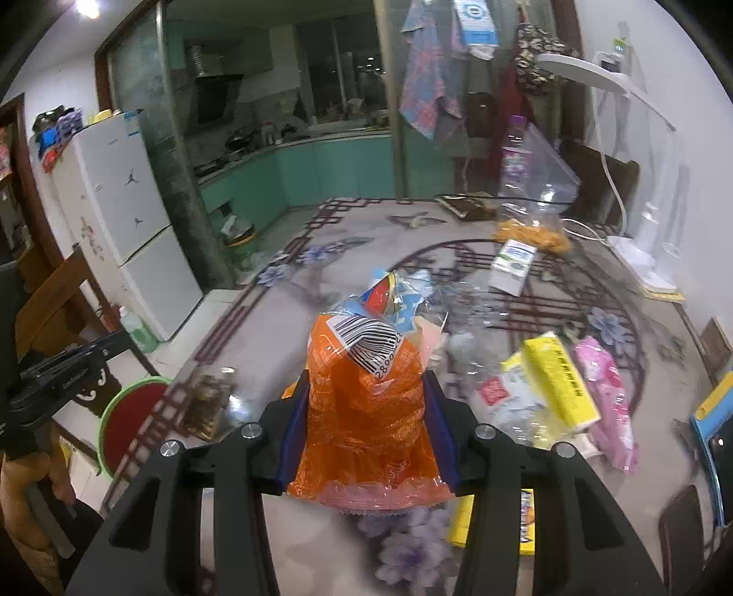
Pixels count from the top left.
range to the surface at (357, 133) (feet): 7.6
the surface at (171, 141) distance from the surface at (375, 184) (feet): 6.1
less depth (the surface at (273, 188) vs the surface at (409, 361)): surface at (409, 361)
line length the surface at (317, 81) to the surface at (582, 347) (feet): 11.3
